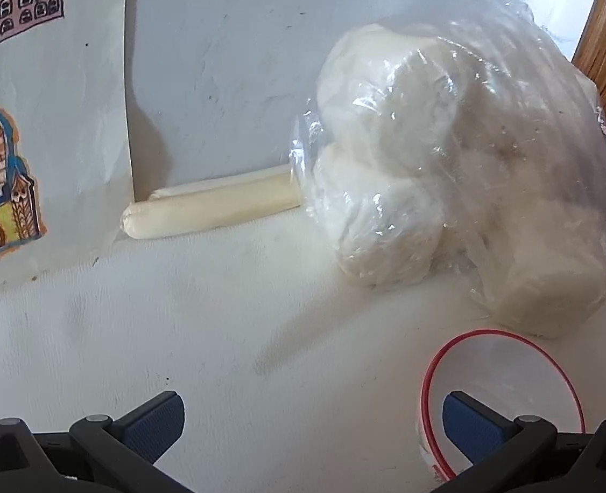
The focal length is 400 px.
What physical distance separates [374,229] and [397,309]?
0.174ft

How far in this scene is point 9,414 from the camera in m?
0.149

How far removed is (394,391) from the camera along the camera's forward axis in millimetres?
190

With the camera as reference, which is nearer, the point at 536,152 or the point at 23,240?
the point at 536,152

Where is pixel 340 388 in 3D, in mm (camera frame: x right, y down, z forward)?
(19, 69, 189)

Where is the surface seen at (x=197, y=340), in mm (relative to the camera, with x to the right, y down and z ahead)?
(-54, 47, 197)

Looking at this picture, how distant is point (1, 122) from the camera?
156 mm

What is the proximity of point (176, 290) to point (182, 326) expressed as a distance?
24 millimetres

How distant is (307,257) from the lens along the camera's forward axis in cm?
24.6

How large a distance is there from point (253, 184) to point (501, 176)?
5.89 inches

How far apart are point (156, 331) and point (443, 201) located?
0.163m

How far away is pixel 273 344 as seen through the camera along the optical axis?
20.2 centimetres

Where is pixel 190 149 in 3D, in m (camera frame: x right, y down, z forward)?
(-0.069, -0.061, 0.238)

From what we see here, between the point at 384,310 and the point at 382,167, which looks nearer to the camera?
the point at 382,167

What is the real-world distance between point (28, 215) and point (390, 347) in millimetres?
219

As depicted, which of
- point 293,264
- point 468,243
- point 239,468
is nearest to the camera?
point 239,468

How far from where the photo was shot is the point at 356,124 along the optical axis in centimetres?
17.7

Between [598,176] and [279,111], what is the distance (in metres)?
0.199

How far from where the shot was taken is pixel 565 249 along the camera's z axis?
17.6cm

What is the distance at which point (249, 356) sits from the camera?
0.195 meters

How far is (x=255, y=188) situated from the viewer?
0.256 metres

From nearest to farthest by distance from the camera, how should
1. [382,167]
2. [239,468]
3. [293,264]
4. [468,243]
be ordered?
[239,468] < [382,167] < [468,243] < [293,264]

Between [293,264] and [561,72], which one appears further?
[293,264]
